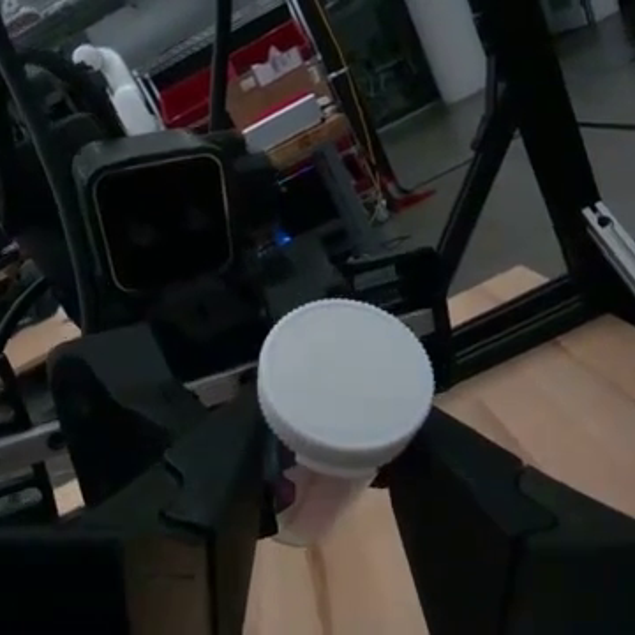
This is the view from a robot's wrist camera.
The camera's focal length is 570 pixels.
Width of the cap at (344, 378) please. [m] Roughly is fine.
I'd estimate 0.03 metres.
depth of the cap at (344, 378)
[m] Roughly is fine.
The depth is 0.09 metres.
